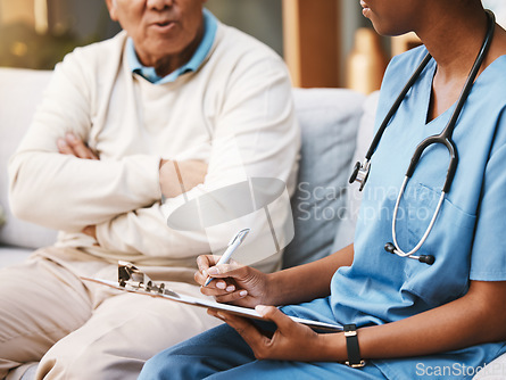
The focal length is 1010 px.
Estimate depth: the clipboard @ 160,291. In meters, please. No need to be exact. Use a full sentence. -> The camera is separated from the clipboard @ 160,291 by 1.39 meters.
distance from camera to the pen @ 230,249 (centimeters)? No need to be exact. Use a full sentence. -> Looking through the camera, the pen @ 230,249 is about 147 centimeters away.
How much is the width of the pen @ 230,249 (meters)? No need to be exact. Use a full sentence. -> The pen @ 230,249 has a width of 0.01 meters.
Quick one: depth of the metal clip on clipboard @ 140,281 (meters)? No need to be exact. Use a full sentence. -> Along the camera's viewing axis, the metal clip on clipboard @ 140,281 is 1.45 meters out.
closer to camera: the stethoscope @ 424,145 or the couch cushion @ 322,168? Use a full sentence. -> Between the stethoscope @ 424,145 and the couch cushion @ 322,168, the lens is nearest to the stethoscope.
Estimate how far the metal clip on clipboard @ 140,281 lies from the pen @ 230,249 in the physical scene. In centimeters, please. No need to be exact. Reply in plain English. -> Straight-line distance, the pen @ 230,249 to the metal clip on clipboard @ 140,281: 14 centimeters.
